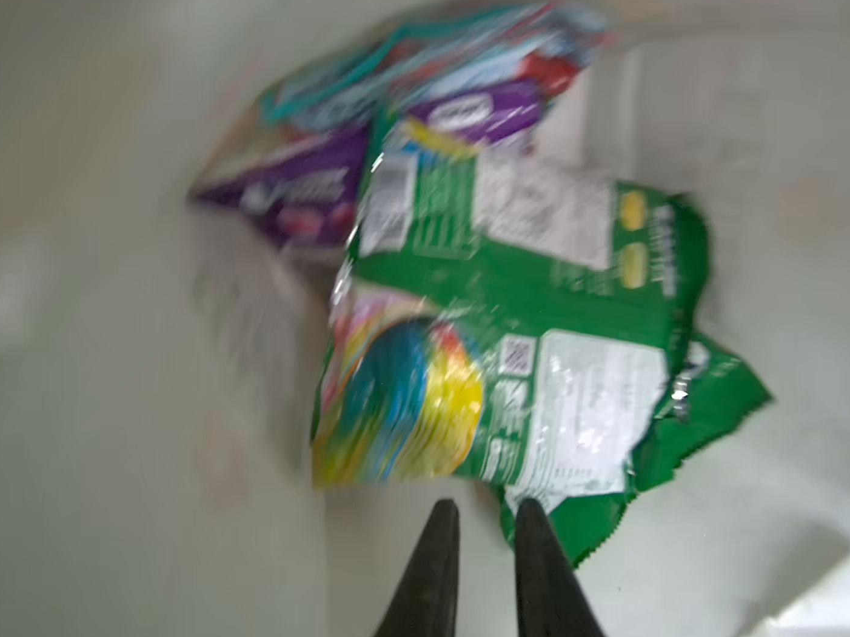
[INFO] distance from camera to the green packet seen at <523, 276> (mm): 152
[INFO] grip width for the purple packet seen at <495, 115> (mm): 20
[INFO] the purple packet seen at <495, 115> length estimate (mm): 47
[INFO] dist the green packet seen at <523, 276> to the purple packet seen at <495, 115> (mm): 61
